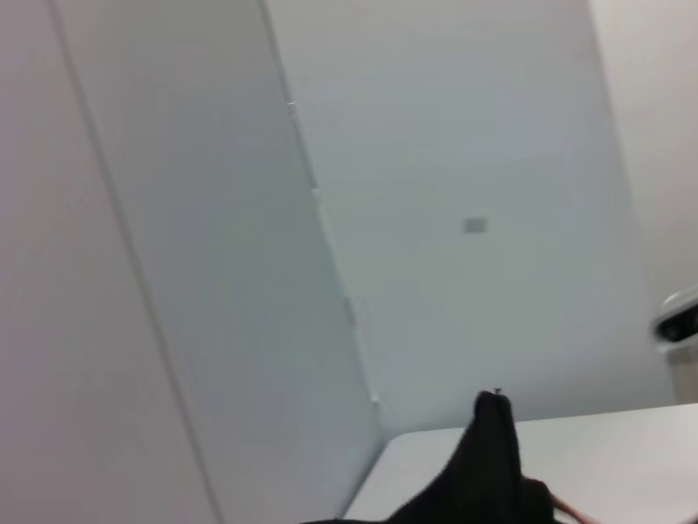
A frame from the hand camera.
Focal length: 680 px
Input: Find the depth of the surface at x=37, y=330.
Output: 0.49m
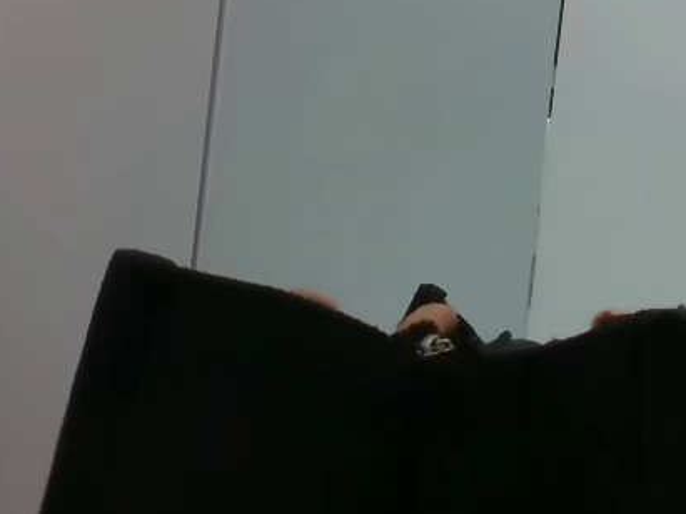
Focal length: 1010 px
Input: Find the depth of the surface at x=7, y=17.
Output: 0.47m
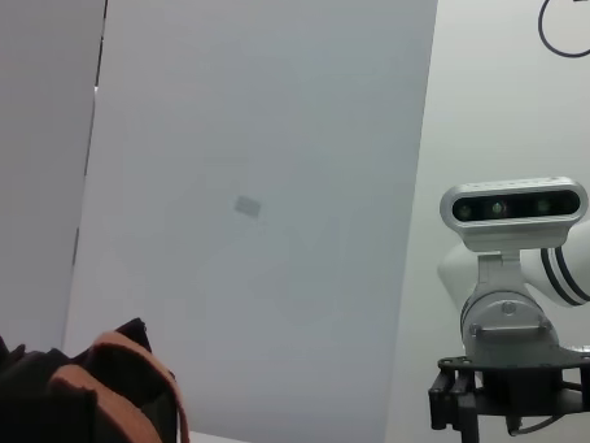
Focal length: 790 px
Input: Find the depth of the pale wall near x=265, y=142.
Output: 0.95m
